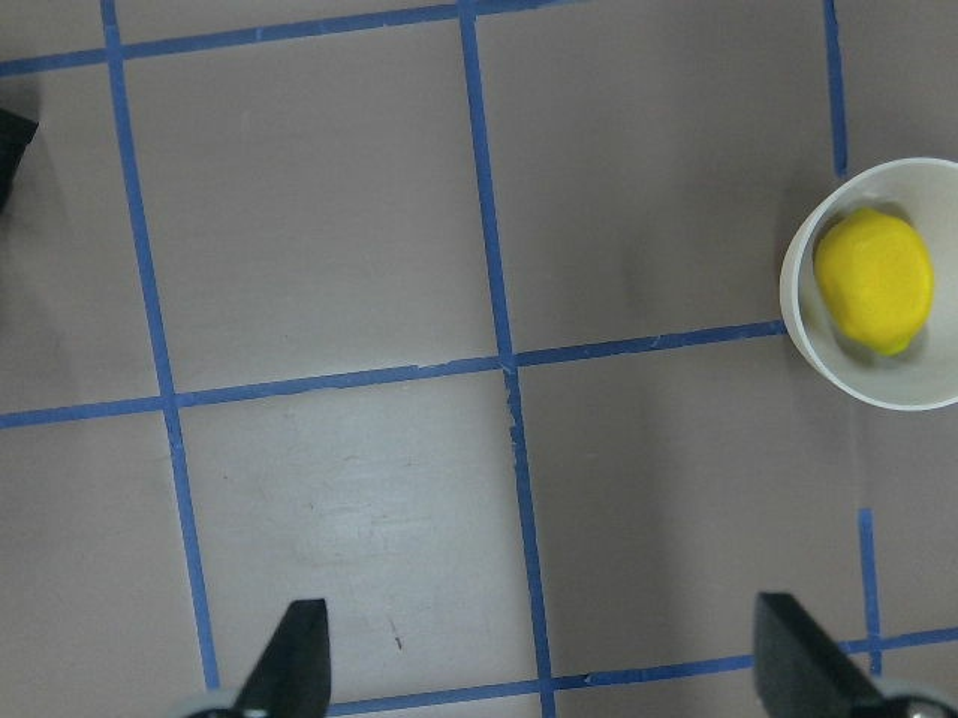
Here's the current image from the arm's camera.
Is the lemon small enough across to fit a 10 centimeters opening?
Yes
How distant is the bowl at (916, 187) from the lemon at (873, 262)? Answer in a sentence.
It's about 5.9 centimeters.
